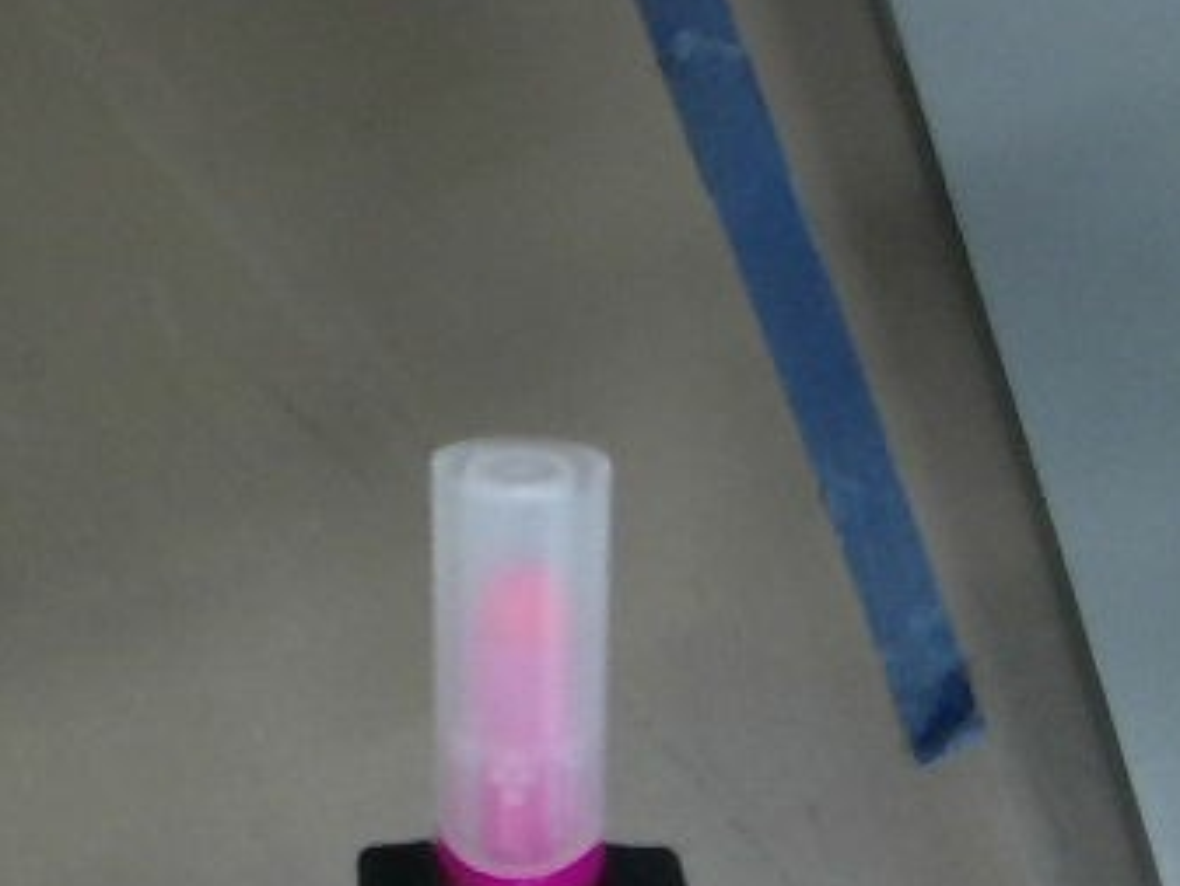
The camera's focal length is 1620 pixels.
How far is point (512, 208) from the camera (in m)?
0.195
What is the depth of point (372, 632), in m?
0.211
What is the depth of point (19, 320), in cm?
20.1
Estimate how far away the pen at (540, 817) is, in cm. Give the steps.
Real size ≈ 1.5 cm
Endpoints: (439, 817), (600, 817)
Apparent size = 600 − 439 = 161 px
Distance = focal length × real size / apparent size = 1620 × 1.5 / 161 = 15.1 cm
